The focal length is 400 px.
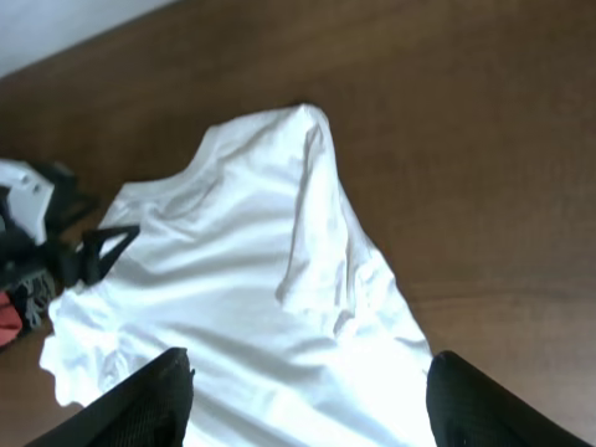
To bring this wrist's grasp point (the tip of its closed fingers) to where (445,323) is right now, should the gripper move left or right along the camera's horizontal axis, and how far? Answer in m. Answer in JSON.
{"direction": "right", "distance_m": 0.143}

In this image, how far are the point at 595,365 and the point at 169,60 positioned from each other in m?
0.581

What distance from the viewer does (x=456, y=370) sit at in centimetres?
7.9

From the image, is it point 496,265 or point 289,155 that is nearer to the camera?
point 496,265

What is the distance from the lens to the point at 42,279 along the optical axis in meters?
0.605

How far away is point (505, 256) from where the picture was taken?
374 millimetres

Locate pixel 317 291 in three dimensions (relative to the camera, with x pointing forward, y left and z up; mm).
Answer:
(447, -22, -75)

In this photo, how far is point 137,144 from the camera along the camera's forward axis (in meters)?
0.552

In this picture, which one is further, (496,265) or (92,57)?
(92,57)

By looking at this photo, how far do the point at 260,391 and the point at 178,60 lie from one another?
1.408 feet

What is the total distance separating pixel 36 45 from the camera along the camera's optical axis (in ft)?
1.940

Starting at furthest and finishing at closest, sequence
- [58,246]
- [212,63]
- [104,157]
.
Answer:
[104,157], [212,63], [58,246]

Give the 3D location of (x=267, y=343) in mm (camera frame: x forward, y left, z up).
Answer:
(469, 35, -139)

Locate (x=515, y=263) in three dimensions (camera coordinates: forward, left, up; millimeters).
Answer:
(370, -204, -38)

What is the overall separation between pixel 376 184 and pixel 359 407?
23.8cm

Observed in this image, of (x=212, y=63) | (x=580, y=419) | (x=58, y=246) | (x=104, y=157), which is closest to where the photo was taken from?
(x=580, y=419)

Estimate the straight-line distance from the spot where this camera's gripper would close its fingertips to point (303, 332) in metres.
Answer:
0.368

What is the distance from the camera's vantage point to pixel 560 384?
1.160ft

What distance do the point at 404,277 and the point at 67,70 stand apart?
0.572m

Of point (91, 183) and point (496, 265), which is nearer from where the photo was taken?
point (496, 265)

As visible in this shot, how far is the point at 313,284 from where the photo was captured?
0.449m

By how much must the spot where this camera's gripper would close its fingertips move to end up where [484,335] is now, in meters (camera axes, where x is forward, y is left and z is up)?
(0.284, -0.176, -0.073)

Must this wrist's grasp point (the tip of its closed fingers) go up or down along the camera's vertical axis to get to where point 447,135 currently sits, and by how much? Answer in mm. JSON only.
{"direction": "up", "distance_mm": 122}

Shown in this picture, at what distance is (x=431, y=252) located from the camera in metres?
0.400

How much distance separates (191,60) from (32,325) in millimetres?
441

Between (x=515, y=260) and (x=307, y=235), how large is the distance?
211 mm

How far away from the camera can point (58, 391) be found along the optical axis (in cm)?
59.4
